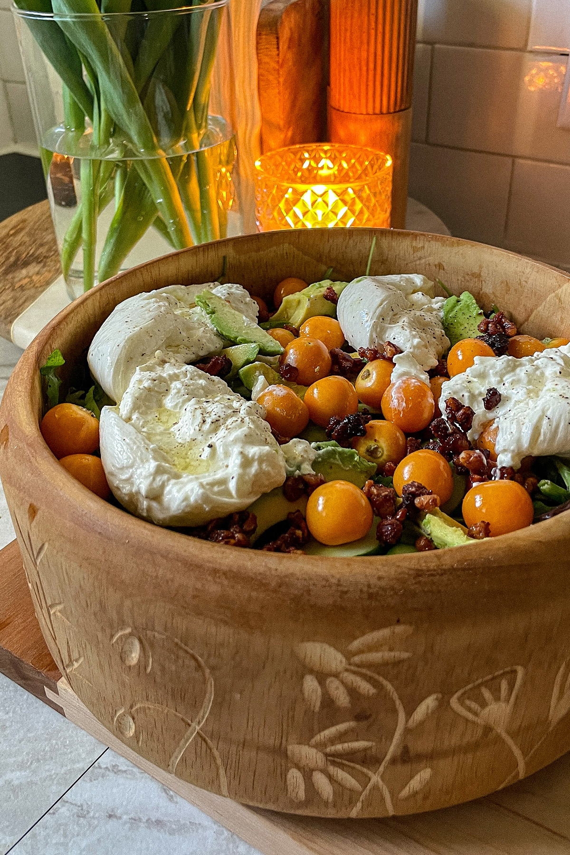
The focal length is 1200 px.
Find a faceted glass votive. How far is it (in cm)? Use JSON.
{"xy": [322, 187], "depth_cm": 64.4}
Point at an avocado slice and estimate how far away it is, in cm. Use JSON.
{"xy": [236, 324], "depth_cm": 51.5}
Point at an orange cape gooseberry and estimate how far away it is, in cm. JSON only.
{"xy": [498, 506], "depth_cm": 42.2}
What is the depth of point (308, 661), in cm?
37.1
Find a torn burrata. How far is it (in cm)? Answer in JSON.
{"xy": [187, 445], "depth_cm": 43.9}
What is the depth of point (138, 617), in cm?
38.3
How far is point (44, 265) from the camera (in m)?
0.73
